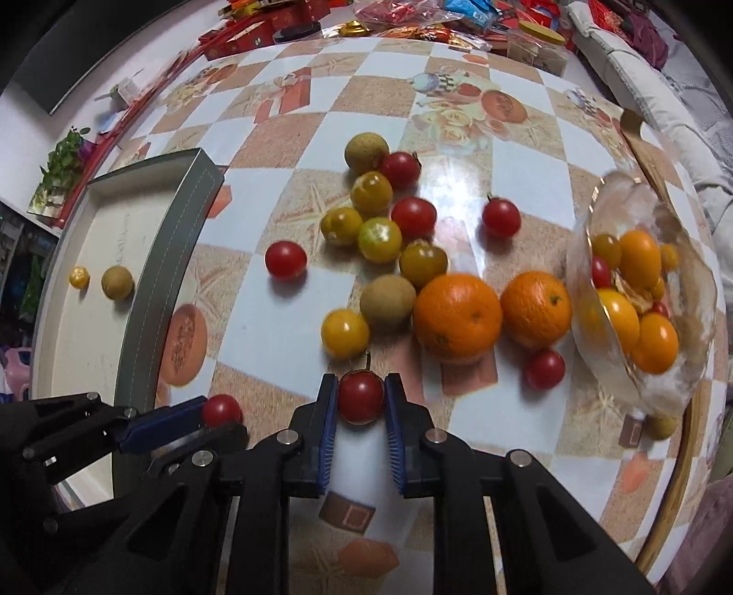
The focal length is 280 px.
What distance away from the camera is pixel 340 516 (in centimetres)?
11.7

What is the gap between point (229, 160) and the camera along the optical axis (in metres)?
0.187

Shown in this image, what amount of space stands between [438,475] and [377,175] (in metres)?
0.140

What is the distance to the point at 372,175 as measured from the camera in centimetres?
13.9

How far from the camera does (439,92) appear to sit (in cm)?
17.9

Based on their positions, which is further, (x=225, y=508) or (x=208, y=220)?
(x=208, y=220)

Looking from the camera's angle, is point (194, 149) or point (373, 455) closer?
point (373, 455)

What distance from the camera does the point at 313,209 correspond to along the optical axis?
0.530ft

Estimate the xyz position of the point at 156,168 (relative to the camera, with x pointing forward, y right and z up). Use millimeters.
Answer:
(167, -171, 121)

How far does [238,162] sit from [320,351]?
16.4 cm

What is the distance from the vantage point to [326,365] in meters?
0.138

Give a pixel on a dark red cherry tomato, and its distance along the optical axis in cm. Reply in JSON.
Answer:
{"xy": [360, 397], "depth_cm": 11.3}

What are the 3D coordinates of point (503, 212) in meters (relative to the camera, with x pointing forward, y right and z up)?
(0.125, 0.074, 0.052)

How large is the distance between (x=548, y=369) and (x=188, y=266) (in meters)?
0.221

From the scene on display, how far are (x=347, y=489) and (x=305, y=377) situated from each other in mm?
62

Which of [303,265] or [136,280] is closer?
[303,265]

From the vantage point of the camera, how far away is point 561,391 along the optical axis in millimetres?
117

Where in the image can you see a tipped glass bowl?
[687,293]

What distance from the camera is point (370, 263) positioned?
14.8 centimetres
